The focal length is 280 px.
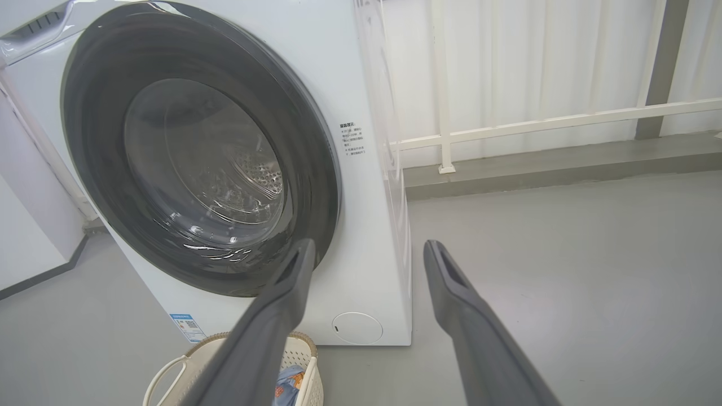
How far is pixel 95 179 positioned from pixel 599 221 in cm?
126.3

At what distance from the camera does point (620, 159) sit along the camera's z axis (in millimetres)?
1017

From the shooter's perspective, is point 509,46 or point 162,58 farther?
point 509,46

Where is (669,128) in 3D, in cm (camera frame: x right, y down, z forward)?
(124.8, -30.4, 105.1)

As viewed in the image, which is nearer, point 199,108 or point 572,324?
point 199,108

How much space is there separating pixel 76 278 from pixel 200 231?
1244 millimetres

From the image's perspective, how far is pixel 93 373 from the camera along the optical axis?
70.8 centimetres

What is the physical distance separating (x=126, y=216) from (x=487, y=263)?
85.3 centimetres

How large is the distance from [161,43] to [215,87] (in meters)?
0.081

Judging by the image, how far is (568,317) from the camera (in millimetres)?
585

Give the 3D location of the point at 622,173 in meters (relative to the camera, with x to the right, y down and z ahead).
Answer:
(1.013, -0.116, 1.035)

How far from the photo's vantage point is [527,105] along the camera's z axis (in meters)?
1.087

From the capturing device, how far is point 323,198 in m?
0.393

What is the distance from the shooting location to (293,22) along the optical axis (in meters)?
0.329

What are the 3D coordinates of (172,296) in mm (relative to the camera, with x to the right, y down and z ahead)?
(-423, 210, 619)

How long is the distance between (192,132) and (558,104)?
1.245 m

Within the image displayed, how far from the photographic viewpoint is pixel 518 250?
0.815 m

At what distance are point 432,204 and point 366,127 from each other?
843 millimetres

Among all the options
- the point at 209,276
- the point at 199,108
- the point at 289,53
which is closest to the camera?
the point at 289,53

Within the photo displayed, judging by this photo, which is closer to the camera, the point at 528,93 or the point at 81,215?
the point at 528,93

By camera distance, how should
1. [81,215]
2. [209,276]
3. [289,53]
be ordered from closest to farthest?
[289,53]
[209,276]
[81,215]

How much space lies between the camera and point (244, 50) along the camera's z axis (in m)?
0.316

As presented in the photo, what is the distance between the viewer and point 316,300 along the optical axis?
54.9 centimetres
